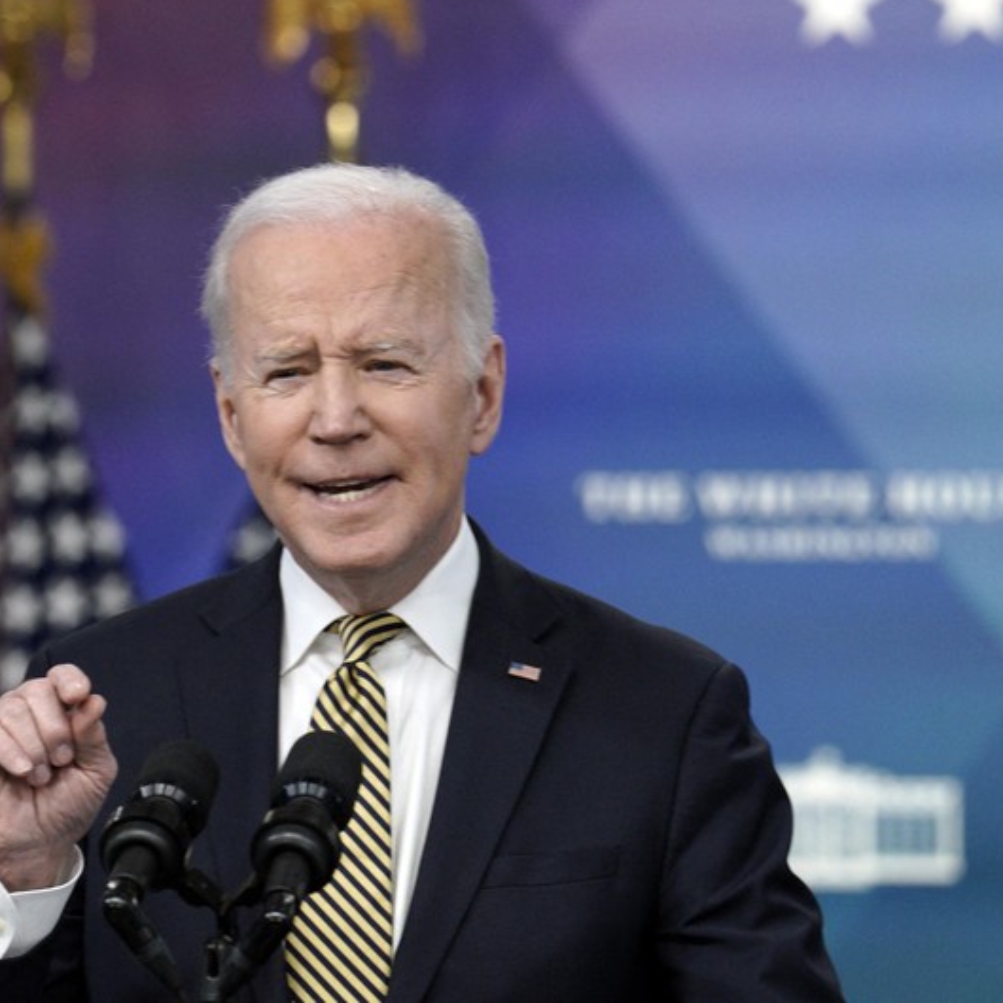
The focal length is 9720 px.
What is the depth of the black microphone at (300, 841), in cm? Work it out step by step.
Edges: (340, 733), (273, 912)
Real size across the view ≈ 10.3 cm
Apparent size = √((340 - 273)² + (912 - 733)²) = 191 px
Depth = focal length · real size / apparent size = 9720 · 10.3 / 191 = 524.2 cm
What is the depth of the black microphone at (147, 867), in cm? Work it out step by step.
Edges: (182, 741), (177, 1002)
Real size across the view ≈ 14.0 cm
Apparent size = √((182 - 177)² + (1002 - 741)²) = 261 px
Depth = focal length · real size / apparent size = 9720 · 14.0 / 261 = 521.4 cm
